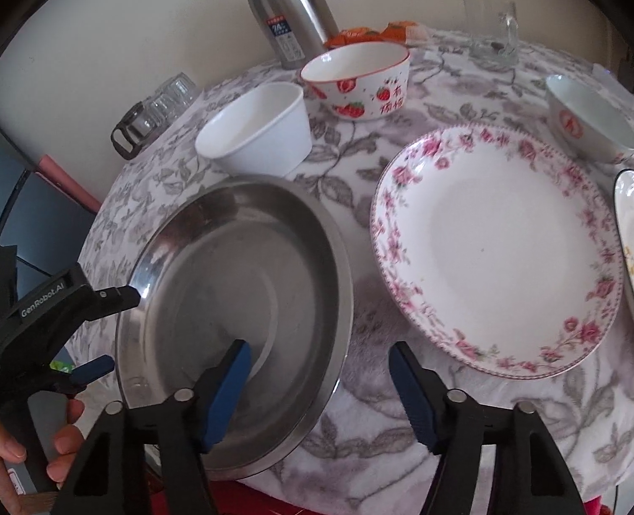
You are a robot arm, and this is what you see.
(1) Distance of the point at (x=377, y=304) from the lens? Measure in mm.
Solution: 150 mm.
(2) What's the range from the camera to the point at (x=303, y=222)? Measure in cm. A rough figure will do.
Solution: 17 cm.
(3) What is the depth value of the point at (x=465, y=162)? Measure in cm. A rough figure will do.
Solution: 16 cm.
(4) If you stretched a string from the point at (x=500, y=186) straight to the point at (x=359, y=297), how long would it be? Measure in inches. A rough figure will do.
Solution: 5 in.
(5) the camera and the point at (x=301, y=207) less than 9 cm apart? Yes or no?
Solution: No.
